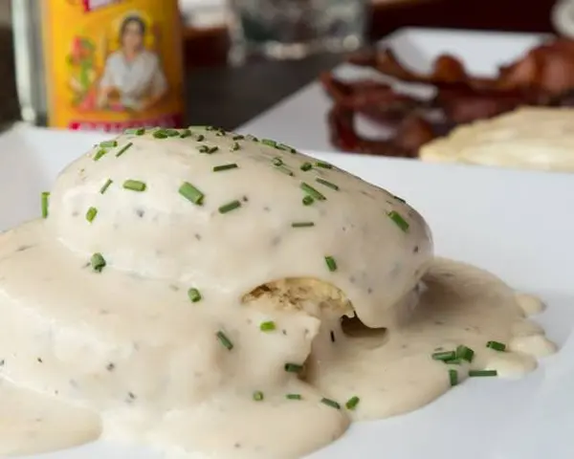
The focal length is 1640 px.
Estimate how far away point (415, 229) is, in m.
0.364
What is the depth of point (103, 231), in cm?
35.3
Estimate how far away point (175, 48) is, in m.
0.472
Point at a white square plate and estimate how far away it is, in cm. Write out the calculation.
Location: (413, 54)
Edge pixels: (244, 131), (542, 36)
Span in pixels = sqrt((542 - 244)^2 + (131 - 36)^2) = 313 px
Real span: about 11.5 cm
Depth = focal length * real span / span in pixels = 1640 * 11.5 / 313 = 60.3 cm
